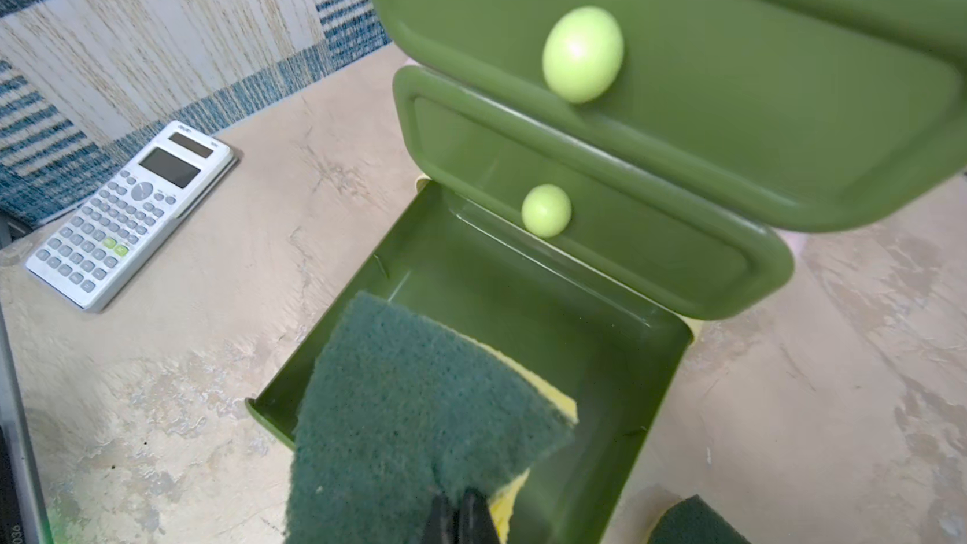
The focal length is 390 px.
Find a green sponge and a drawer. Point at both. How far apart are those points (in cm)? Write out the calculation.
Green sponge: pixel (420, 417), depth ≈ 10.7 cm
Drawer: pixel (674, 246), depth ≈ 17.0 cm
Offset across the image ≈ 11.8 cm
Depth offset = 17.0 - 10.7 = 6.3 cm
Total distance = √(offset across the image² + depth offset²) = √(11.8² + 6.3²) = 13.4 cm
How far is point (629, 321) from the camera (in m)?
0.286
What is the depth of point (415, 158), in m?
0.241
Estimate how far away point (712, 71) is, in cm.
11.0
